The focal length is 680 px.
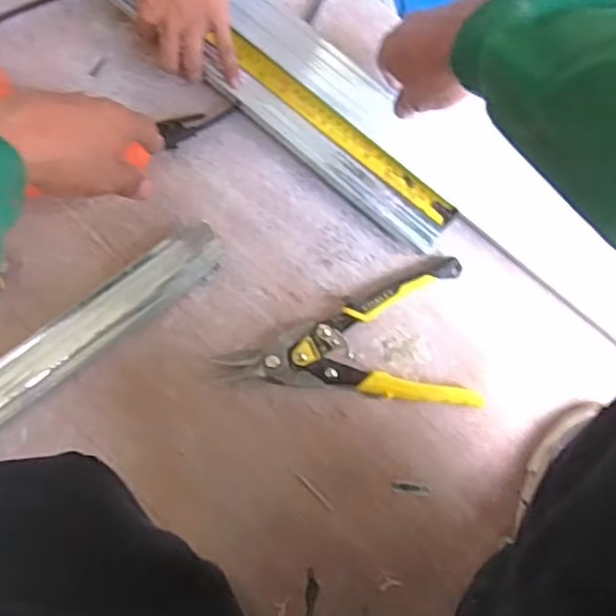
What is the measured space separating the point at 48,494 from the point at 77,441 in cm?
33.1

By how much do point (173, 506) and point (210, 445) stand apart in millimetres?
64

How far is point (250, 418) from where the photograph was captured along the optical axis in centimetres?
65.0

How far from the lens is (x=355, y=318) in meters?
0.624

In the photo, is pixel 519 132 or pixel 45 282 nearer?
pixel 519 132

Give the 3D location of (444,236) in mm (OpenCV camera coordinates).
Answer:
(129, -70, 634)

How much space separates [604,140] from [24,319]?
551 mm

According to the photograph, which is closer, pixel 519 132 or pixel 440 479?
pixel 519 132

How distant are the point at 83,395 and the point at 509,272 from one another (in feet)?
1.372

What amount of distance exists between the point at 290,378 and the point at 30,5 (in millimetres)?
455

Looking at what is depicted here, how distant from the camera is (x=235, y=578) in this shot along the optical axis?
0.647 meters

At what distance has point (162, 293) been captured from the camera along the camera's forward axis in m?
0.645

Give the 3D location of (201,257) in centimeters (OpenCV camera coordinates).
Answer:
(-10.0, -5.2, 64.2)

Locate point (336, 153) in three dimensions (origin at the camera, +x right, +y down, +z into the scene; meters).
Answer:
(0.027, -0.149, 0.628)

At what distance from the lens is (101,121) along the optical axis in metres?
0.443

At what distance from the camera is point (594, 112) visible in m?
0.321

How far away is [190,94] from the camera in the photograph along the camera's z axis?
0.660 m

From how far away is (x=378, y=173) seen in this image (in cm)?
61.7

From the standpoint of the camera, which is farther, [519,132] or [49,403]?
[49,403]

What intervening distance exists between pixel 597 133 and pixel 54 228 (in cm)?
50.8

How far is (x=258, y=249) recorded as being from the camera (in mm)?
650
